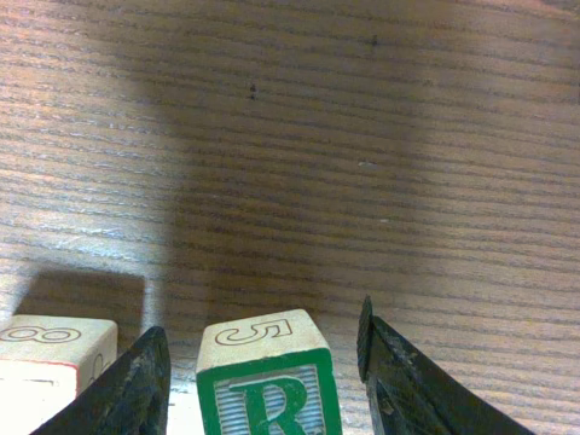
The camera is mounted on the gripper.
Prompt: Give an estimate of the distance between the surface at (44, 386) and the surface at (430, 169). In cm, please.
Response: 11.4

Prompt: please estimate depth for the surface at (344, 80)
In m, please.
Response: 0.115

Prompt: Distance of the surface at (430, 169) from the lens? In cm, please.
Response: 12.0

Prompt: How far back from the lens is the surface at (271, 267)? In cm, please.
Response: 11.4

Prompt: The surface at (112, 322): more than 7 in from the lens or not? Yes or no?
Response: No

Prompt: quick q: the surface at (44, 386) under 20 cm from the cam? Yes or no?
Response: Yes

